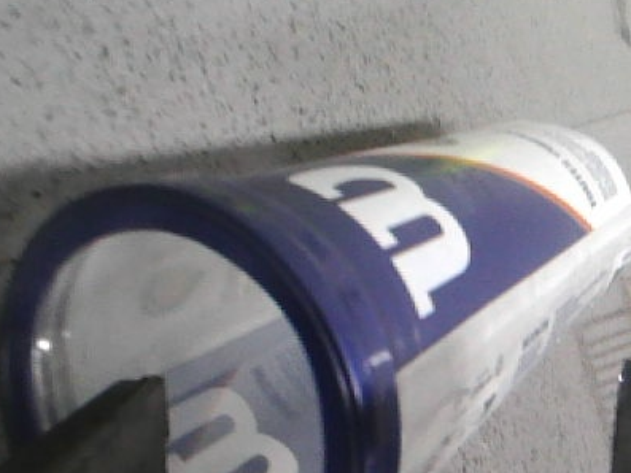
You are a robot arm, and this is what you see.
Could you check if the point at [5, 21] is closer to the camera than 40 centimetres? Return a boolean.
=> true
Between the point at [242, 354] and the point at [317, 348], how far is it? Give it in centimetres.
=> Roughly 7.1 centimetres.
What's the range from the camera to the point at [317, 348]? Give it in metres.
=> It's roughly 0.105 metres from the lens.
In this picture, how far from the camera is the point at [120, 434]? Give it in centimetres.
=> Roughly 9.9 centimetres.
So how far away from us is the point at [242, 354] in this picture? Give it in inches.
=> It's 6.8 inches away.
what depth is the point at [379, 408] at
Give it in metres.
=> Looks like 0.107 metres.
